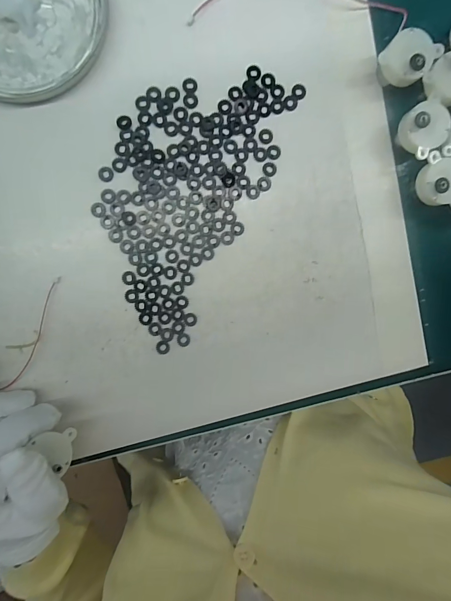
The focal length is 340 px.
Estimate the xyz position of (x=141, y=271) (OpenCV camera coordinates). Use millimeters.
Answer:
(-63, -22, 258)

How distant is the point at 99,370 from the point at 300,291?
0.548 feet

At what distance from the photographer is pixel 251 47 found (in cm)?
24.8

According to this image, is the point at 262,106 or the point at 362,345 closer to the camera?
the point at 262,106

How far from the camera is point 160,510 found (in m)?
0.259

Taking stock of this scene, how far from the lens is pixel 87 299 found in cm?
25.8

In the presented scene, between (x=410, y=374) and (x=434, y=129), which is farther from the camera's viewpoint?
(x=410, y=374)

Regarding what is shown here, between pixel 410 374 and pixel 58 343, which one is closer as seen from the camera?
pixel 58 343

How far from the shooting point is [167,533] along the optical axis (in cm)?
24.0

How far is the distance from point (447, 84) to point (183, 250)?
21.9 centimetres

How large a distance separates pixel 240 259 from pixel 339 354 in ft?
0.366

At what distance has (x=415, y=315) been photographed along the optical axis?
0.283 meters

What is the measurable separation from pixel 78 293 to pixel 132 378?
0.250ft

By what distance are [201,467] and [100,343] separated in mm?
134

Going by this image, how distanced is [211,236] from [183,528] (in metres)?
0.210

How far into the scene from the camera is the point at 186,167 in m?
0.253

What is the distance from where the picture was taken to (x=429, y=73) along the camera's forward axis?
23.8 cm

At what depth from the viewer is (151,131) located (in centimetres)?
24.9

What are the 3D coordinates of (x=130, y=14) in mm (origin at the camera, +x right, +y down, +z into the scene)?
(-66, -198, 239)

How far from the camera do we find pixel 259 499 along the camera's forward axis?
23.9 centimetres

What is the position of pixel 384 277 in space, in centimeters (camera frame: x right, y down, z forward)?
(12.8, -1.8, 27.6)
